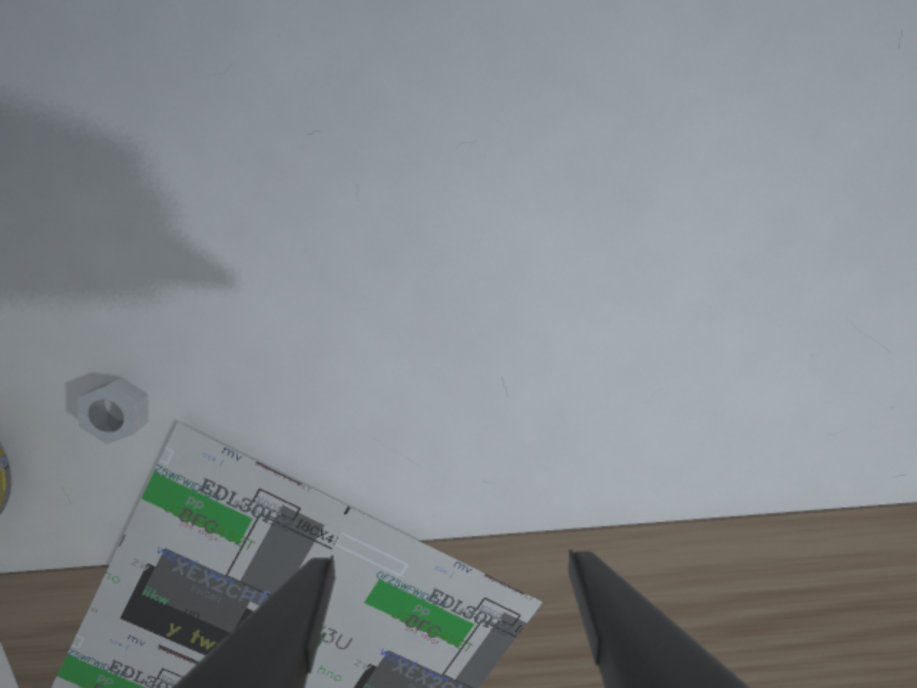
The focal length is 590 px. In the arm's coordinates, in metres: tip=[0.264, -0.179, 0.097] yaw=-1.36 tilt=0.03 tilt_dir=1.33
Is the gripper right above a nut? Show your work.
Nut: pixel (103, 419)
Going straight down, the gripper lands at: (456, 356)
Error right in the picture ≈ -0.169 m
Error up in the picture ≈ -0.027 m
Picture right, in the arm's axes = (cos(yaw), sin(yaw)) = (cos(-1.36), sin(-1.36)) = (0.209, -0.978)
Picture up, in the arm's axes = (-sin(yaw), cos(yaw)) = (0.978, 0.209)
Move = error right · picture right + error up · picture up = -0.169 · (0.209, -0.978) + (-0.027) · (0.978, 0.209) = (-0.062, 0.160) m
New position = tip + move = (0.264, -0.179) + (-0.062, 0.160) = (0.202, -0.019) m
Distance to move = √((-0.062)² + 0.160²) = 0.172 m
Lined up (within 0.02 m)? 0.172 ≥ 0.02, so no
